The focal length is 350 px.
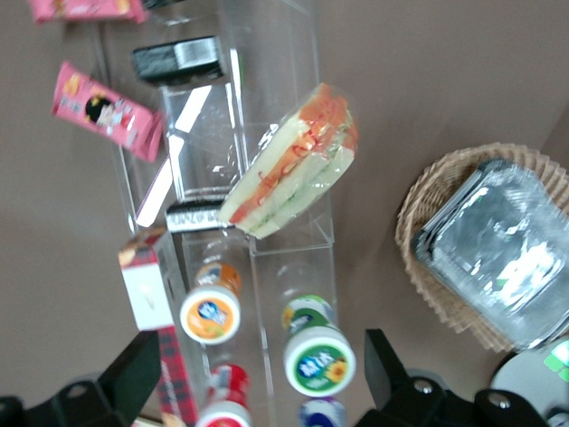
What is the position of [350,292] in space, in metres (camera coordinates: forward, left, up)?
(0.518, -0.098, -0.118)

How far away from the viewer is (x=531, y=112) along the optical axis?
0.47 meters

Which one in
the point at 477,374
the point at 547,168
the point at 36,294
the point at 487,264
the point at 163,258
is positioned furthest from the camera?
the point at 477,374

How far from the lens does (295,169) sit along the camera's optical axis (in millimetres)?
233

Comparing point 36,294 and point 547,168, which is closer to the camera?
point 547,168

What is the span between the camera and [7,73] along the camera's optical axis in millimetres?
428

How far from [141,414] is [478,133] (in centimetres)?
65.5

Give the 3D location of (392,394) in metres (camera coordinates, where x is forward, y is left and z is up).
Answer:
(0.097, -0.030, -0.051)

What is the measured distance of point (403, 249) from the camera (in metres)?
0.46

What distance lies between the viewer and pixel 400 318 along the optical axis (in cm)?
53.2

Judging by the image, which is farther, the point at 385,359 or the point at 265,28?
the point at 265,28

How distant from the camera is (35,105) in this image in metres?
0.44

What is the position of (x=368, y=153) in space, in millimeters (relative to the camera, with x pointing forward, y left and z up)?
(471, -114, 81)

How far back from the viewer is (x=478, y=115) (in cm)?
46.6

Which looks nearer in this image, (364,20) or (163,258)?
(163,258)

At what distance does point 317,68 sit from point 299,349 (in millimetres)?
339

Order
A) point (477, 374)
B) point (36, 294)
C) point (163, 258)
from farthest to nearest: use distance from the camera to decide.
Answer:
point (477, 374) → point (36, 294) → point (163, 258)

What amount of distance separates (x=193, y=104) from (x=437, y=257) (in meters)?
0.36

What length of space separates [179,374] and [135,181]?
25.0 cm

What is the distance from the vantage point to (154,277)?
375 mm

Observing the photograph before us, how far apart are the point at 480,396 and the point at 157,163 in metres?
0.44

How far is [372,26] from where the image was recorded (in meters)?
0.43

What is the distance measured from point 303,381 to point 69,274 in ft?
1.26
